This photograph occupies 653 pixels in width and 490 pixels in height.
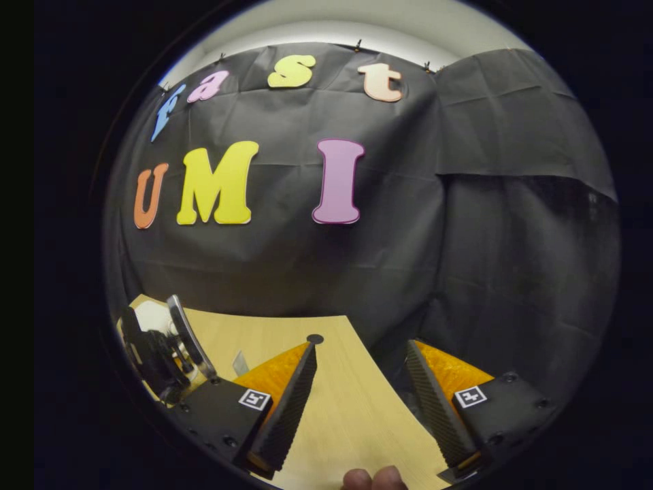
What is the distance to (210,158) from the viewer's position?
71.0 cm

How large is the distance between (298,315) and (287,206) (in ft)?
1.531

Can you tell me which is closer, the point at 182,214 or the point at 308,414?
the point at 308,414

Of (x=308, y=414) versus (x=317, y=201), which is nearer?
(x=308, y=414)

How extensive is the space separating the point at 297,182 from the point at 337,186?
14.1cm

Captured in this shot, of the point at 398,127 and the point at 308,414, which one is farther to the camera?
the point at 398,127

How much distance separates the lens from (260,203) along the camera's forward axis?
0.760 metres

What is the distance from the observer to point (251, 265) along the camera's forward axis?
0.783 m

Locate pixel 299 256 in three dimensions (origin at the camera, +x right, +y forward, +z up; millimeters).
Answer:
(-97, 802, -46)

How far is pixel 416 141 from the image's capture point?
83.3 cm

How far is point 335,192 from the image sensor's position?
2.548 feet

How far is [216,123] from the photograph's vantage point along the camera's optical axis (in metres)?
0.689

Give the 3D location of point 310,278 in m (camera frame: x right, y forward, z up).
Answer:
(-0.060, 0.820, -0.136)

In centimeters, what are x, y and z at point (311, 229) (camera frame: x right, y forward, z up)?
(-5.5, 79.5, 6.6)

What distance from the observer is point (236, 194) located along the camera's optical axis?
743 millimetres

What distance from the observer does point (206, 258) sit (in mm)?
757

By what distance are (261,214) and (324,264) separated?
31.0 centimetres

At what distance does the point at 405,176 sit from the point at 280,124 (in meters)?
0.550

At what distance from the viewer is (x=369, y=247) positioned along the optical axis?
845 mm

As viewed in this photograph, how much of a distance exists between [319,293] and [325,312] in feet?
0.318

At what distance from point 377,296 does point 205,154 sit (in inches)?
37.33
